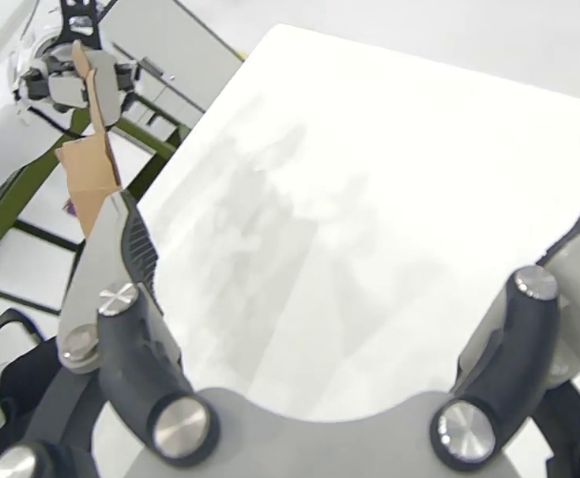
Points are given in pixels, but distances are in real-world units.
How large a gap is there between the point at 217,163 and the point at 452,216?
0.418 m

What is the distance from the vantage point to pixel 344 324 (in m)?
0.299

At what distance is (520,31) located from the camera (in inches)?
38.15

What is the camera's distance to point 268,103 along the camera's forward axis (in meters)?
0.550

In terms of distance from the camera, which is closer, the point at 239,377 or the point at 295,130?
the point at 239,377

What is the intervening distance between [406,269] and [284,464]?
22.8cm

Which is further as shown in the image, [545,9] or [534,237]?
[545,9]

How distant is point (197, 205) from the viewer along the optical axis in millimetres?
584

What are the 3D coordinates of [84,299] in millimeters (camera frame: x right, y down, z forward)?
(-46, 13, 92)

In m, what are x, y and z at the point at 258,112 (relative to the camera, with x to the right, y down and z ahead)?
(-0.052, -0.193, 0.559)

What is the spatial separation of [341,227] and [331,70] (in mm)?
236

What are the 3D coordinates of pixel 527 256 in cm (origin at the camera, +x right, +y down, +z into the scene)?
(13.8, 1.2, 20.8)

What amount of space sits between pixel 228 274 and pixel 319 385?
193 millimetres

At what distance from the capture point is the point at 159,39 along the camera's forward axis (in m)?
1.490

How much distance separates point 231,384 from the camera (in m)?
0.376

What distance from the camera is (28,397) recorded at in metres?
0.877

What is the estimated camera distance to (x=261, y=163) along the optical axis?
49.2cm

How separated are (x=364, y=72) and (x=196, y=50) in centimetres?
137.1

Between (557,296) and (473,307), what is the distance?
6.67 inches

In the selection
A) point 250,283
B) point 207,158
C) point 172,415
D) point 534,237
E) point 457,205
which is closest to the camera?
point 172,415

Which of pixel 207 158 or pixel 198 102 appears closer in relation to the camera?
pixel 207 158

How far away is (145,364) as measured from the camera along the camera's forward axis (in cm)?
7.4

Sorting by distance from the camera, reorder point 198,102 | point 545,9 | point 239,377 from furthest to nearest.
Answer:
point 198,102 > point 545,9 > point 239,377
